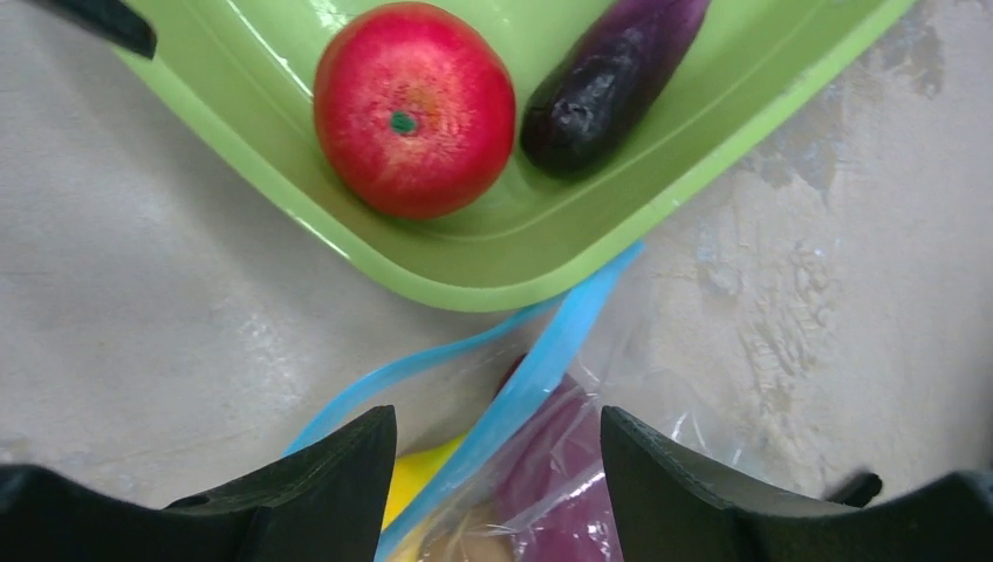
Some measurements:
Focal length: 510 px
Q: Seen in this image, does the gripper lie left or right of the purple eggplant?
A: Left
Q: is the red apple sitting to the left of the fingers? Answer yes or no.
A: Yes
